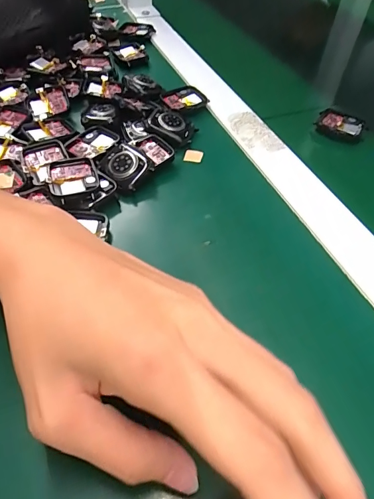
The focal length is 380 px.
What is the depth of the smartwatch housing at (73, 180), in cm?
29.2
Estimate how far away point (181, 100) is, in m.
0.38
